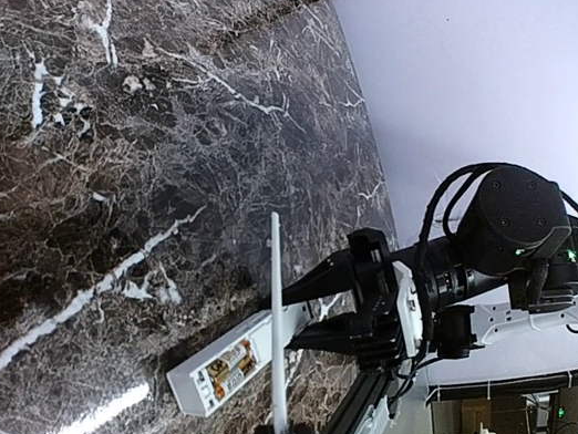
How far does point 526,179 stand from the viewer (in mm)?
224

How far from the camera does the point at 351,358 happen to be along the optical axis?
443 millimetres

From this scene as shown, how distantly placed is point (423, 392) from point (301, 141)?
66.0 centimetres

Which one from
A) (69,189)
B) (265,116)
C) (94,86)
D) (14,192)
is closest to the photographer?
(14,192)

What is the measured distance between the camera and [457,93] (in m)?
0.740

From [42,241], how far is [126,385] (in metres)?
0.087

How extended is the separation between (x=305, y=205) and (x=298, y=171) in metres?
0.038

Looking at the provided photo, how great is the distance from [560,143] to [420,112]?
31.9 cm

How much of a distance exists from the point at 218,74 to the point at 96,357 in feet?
0.800

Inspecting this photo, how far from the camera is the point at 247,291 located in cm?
28.7

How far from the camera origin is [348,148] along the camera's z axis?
58.3 centimetres

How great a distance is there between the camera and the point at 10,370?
0.123 meters

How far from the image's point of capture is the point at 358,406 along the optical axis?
43.4 centimetres

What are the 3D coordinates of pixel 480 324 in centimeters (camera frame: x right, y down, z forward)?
(30.1, 16.5, 52.8)

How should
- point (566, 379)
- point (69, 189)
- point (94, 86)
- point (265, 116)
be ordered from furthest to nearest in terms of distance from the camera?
1. point (566, 379)
2. point (265, 116)
3. point (94, 86)
4. point (69, 189)

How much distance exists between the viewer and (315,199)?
1.414 ft

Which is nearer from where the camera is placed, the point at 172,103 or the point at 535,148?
the point at 172,103

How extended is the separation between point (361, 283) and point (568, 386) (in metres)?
0.790

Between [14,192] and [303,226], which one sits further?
[303,226]

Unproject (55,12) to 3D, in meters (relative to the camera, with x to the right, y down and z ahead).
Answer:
(-0.134, -0.122, 0.171)

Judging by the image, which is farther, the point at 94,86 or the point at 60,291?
the point at 94,86

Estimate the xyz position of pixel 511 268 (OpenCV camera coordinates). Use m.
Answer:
(0.156, 0.034, 0.234)

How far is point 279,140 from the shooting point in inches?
15.10
